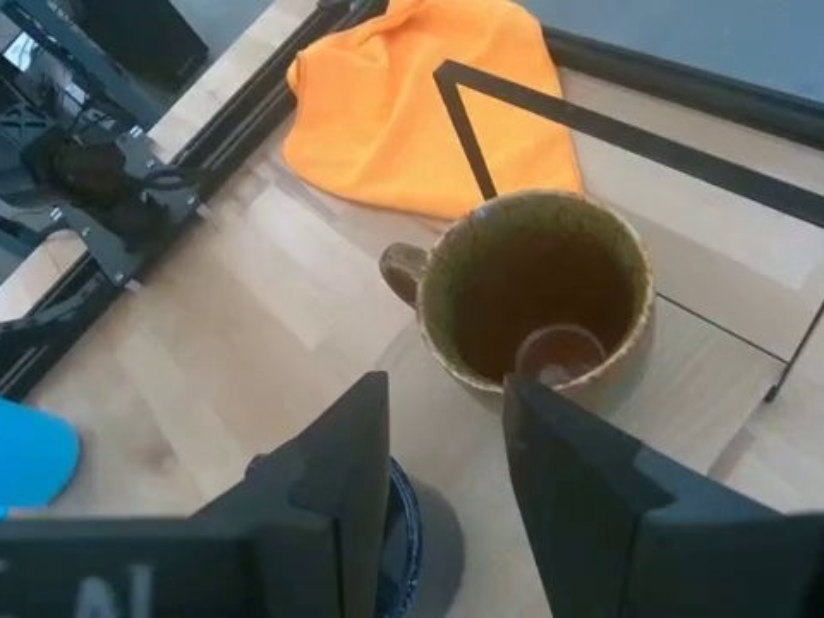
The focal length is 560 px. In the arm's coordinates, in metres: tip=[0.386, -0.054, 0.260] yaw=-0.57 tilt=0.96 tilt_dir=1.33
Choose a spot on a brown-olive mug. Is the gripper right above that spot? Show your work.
Brown-olive mug: pixel (534, 309)
Where the gripper would land: (619, 555)
Error right in the image: about -0.015 m
Error up in the image: about 0.122 m
Image right, in the arm's axes = (cos(yaw), sin(yaw)) = (cos(-0.57), sin(-0.57)) = (0.842, -0.540)
Image up, in the arm's axes = (-sin(yaw), cos(yaw)) = (0.540, 0.842)
Move = error right * image right + error up * image up = -0.015 * (0.842, -0.540) + 0.122 * (0.540, 0.842) = (0.053, 0.111) m
Goal = tip + move = (0.386, -0.054) + (0.053, 0.111) = (0.439, 0.057) m
Length of the move = sqrt(0.053^2 + 0.111^2) = 0.123 m
Lined up (within 0.02 m)? 0.123 >= 0.02, so no
